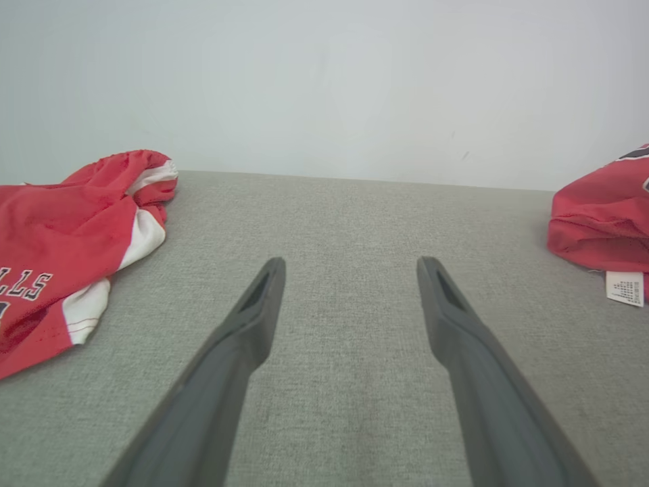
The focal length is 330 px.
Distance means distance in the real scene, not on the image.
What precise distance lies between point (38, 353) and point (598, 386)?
1.093 ft

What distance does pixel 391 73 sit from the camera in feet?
1.73

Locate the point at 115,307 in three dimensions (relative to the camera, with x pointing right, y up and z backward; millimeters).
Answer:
(-143, -44, -228)

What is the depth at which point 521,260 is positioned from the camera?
27.3 centimetres

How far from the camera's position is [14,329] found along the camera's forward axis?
7.77 inches

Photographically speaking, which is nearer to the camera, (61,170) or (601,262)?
(601,262)

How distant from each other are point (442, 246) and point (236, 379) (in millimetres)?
251

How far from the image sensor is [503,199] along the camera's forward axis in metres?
0.39

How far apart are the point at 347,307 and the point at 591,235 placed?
0.691 feet

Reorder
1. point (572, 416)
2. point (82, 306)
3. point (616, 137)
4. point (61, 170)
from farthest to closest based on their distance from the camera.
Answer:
point (61, 170) → point (616, 137) → point (82, 306) → point (572, 416)

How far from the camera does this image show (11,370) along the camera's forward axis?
18.1cm

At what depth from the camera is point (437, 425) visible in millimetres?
164

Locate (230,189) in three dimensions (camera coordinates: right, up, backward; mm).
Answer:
(-110, 64, -396)

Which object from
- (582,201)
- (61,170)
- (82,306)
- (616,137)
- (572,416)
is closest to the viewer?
(572,416)

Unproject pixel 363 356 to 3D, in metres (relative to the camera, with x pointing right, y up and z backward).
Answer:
(0.024, -0.069, -0.196)

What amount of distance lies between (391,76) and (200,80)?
1.019 ft

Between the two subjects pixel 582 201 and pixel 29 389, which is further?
pixel 582 201

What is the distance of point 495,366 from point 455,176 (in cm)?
60.4

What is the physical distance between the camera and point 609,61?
1.631ft

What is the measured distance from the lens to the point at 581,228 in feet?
0.83

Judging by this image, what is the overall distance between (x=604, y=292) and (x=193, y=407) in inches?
12.27

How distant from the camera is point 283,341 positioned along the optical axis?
8.06 inches

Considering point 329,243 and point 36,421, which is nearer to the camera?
point 36,421
